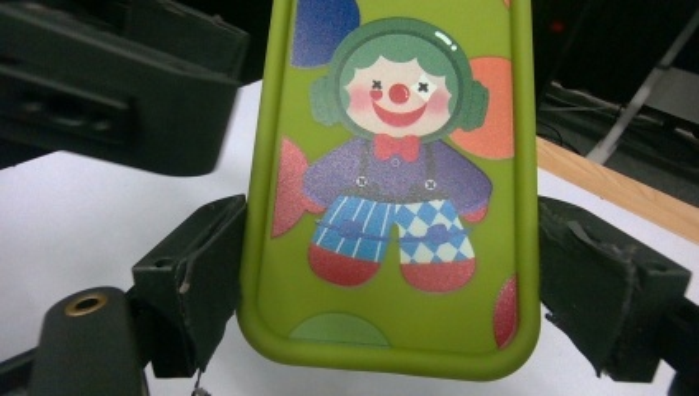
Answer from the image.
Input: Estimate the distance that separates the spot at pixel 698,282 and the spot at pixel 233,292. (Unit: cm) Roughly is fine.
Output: around 37 cm
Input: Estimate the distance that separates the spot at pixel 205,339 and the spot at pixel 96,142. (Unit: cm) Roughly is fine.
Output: around 4 cm
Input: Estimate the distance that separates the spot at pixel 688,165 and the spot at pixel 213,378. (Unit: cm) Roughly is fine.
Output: around 201 cm
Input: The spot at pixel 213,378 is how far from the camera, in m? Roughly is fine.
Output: around 0.21 m
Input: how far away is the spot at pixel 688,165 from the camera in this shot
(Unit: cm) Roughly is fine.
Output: around 151 cm
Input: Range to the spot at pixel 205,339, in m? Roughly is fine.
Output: around 0.07 m
